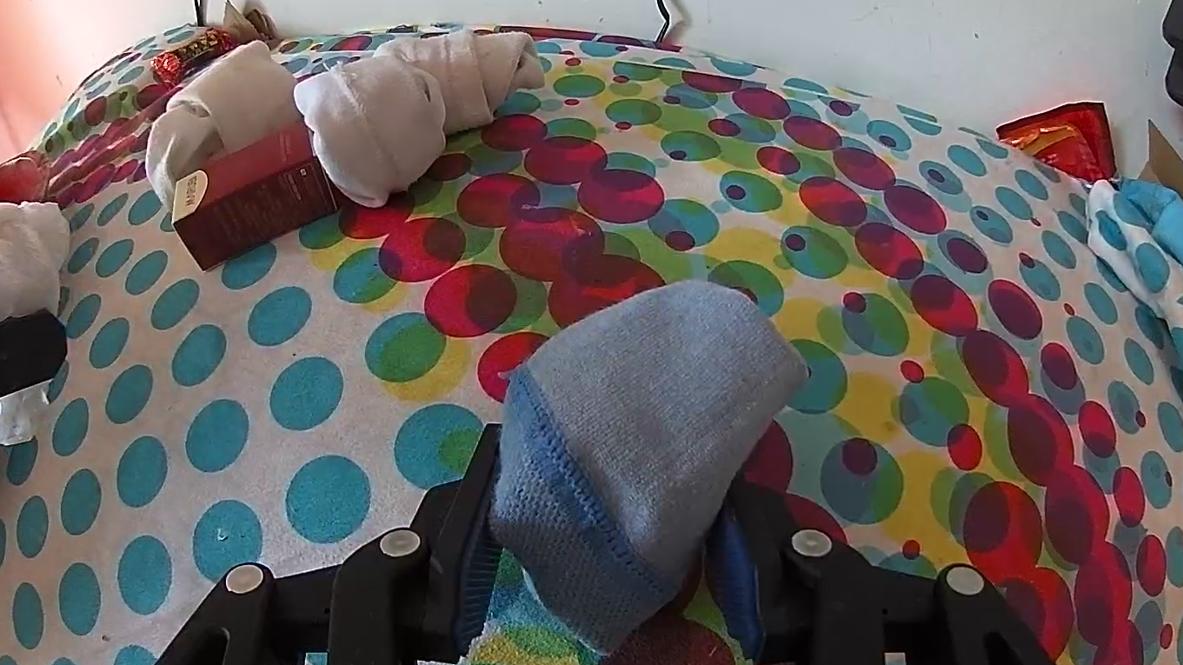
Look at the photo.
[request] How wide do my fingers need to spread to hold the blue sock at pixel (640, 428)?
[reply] 43 millimetres
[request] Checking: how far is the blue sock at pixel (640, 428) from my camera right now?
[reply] 84 millimetres
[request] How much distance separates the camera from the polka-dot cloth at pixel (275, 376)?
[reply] 136 millimetres
